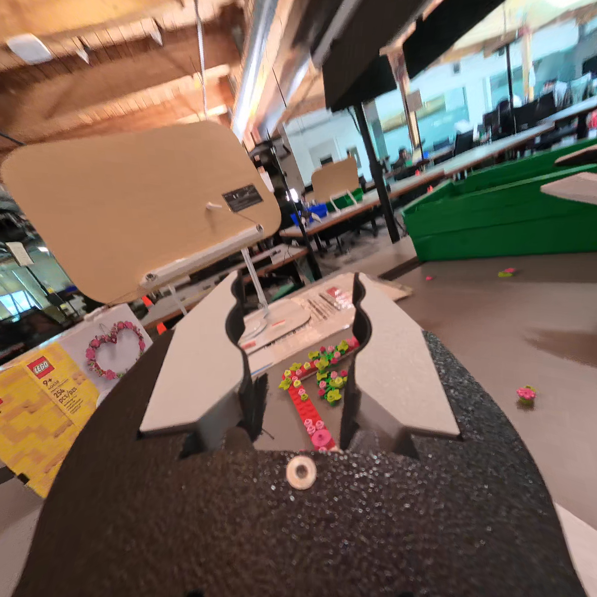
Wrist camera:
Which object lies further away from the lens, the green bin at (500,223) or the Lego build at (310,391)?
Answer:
green bin
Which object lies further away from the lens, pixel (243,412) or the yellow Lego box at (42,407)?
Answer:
yellow Lego box at (42,407)
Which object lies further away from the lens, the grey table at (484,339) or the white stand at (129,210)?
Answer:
white stand
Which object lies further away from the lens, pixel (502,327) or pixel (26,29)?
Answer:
pixel (26,29)
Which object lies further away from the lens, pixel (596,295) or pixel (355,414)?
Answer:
pixel (596,295)
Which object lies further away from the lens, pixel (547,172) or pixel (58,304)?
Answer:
pixel (58,304)
